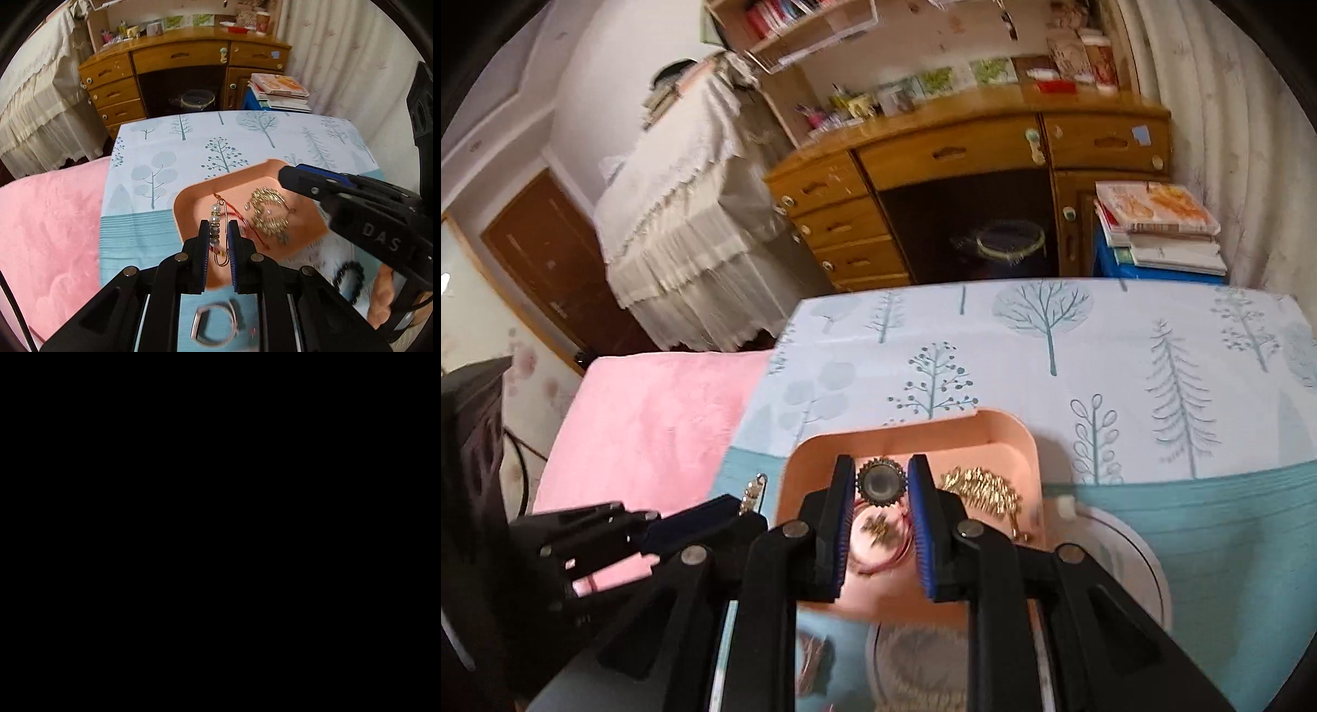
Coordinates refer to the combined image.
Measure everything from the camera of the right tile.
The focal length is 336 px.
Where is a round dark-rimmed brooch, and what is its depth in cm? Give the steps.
Position in the image: (880, 482)
Edges: (868, 462), (895, 502)
Span in the image = √((895 − 868)² + (502 − 462)²) = 48 px
Physical span ≈ 1.9 cm
Depth = focal length × physical span ÷ span in the image = 336 × 1.9 ÷ 48 = 13.3 cm
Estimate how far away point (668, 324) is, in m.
1.678
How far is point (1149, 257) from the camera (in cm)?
44.1
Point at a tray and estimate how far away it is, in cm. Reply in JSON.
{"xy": [1011, 433], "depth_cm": 20.2}
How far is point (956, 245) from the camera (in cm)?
109.2
